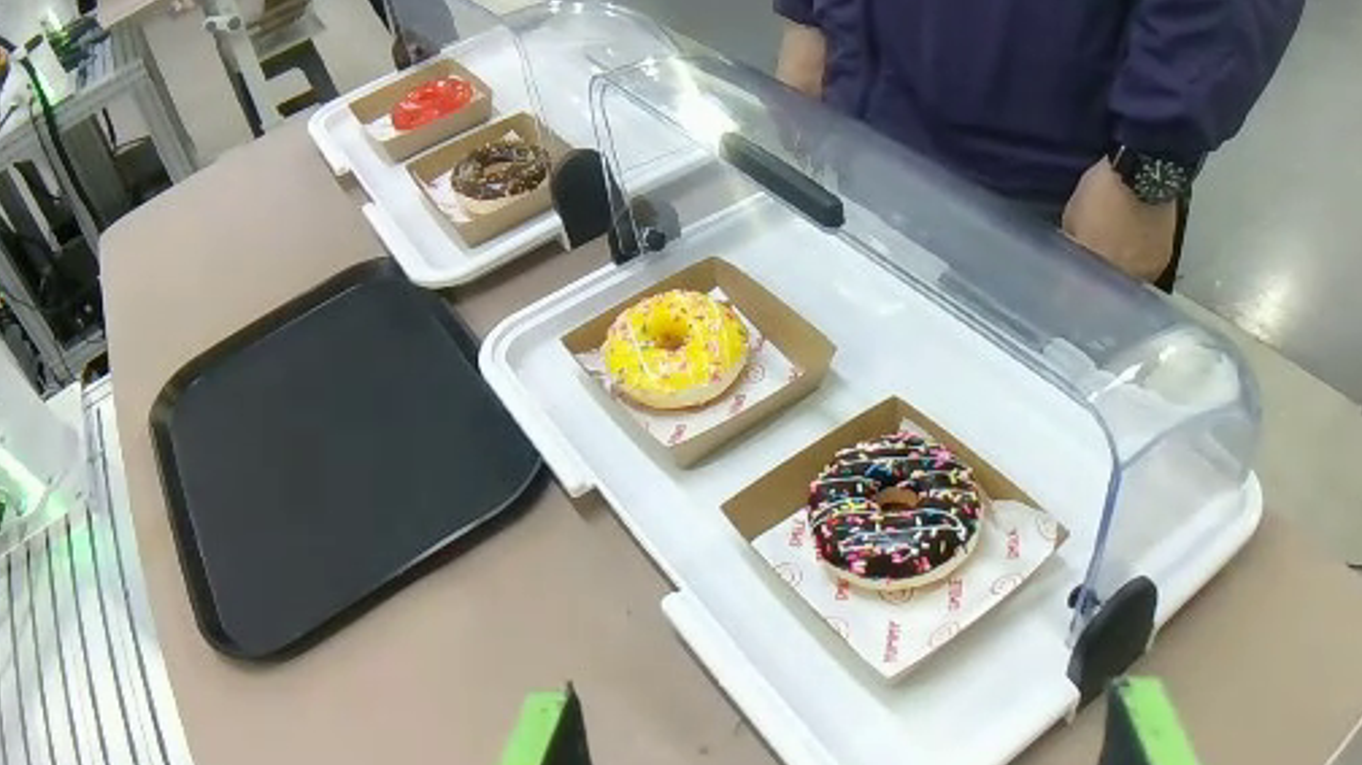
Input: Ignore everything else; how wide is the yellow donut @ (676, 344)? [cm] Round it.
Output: Around 9cm, I'd say.
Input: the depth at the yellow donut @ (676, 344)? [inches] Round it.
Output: Estimated at 25in.
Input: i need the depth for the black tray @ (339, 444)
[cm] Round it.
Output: That's 64cm.
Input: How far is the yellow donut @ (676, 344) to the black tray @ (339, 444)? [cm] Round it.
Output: They're about 26cm apart.
